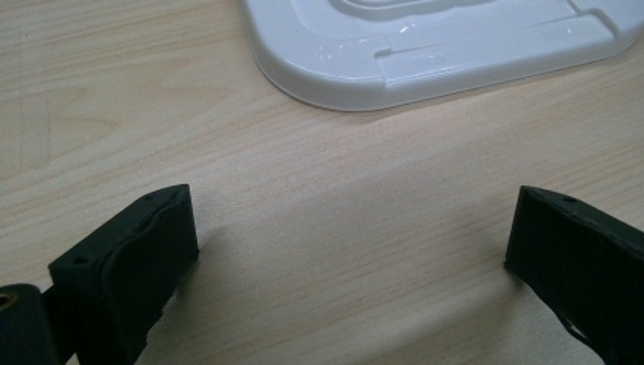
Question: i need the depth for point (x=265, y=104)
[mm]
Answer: About 123 mm

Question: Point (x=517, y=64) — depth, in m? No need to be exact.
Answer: About 0.12 m

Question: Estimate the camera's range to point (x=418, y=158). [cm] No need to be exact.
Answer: About 11 cm

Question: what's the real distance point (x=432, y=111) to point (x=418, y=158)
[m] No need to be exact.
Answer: About 0.02 m

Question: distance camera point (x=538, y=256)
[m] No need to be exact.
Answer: About 0.08 m

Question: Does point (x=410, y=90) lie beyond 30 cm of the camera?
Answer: No

